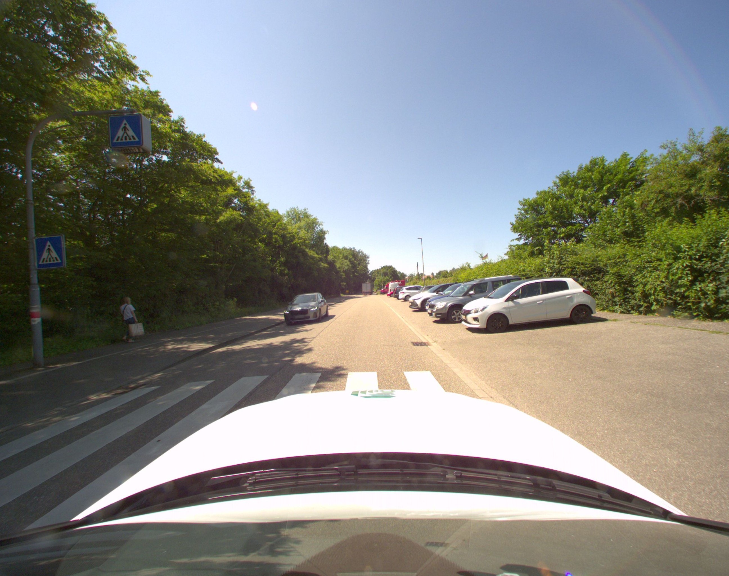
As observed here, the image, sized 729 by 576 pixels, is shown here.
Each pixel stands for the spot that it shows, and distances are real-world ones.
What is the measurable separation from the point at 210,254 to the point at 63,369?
13400 millimetres

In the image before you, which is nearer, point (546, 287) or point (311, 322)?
point (546, 287)

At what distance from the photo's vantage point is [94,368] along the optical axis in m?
6.37

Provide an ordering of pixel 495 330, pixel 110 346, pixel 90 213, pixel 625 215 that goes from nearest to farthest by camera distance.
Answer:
pixel 495 330 → pixel 110 346 → pixel 90 213 → pixel 625 215

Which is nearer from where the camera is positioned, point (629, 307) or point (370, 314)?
point (629, 307)

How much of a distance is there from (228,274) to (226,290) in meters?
1.36

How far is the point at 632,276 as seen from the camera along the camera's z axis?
8.44 m

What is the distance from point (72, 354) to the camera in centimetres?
799

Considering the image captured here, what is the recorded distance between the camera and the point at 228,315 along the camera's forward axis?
18079mm

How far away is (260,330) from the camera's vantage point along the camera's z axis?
40.4 feet

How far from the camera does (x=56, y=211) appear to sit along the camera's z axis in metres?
8.74

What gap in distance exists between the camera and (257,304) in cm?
2603

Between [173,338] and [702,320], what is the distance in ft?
51.7

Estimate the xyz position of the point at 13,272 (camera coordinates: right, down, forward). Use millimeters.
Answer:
(-10619, -402, 8125)

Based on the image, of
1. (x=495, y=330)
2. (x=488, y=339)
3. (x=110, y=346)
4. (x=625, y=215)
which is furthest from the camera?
(x=625, y=215)

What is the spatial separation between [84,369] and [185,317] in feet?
29.2

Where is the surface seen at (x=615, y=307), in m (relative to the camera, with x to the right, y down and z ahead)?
(8.23, 0.69, 9.12)

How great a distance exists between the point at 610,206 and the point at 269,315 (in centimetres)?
2183

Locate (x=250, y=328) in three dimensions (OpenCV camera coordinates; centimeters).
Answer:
(-545, 191, 1245)

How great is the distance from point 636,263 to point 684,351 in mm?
4787

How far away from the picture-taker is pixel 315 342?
819cm

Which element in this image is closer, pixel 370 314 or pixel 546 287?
pixel 546 287

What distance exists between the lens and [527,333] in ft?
24.0
